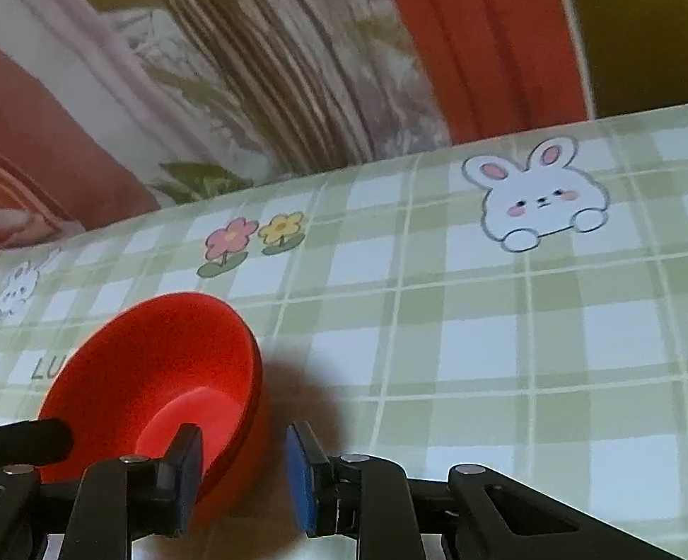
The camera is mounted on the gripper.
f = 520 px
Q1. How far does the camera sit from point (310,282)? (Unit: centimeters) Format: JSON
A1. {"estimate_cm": 29.7}

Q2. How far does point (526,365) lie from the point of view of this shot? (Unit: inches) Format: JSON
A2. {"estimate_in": 8.4}

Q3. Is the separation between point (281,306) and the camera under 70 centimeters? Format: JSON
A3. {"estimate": true}

